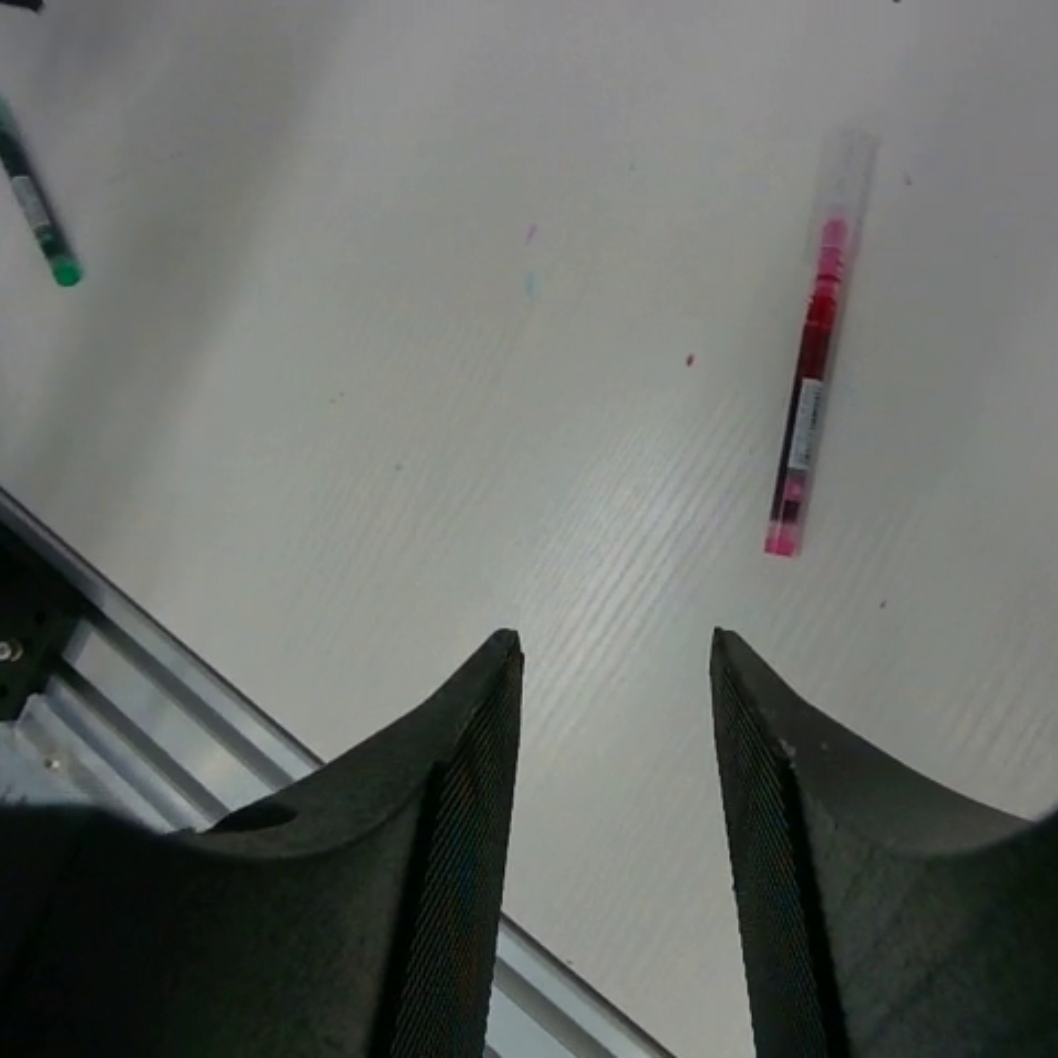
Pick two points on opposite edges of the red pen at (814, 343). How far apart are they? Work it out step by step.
True size ≈ 14.5 cm
Opposite edges: (774, 554), (855, 130)
Size in pixels = √((855 - 774)² + (554 - 130)²) = 432 px
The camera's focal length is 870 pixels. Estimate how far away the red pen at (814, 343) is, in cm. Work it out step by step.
Depth = focal length × true size / size in pixels = 870 × 14.5 / 432 = 29.2 cm
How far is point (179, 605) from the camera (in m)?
0.366
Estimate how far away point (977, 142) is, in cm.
27.4
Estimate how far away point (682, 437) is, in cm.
30.1
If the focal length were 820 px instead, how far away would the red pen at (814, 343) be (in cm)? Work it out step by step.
Depth = focal length × true size / size in pixels = 820 × 14.5 / 432 = 27.5 cm
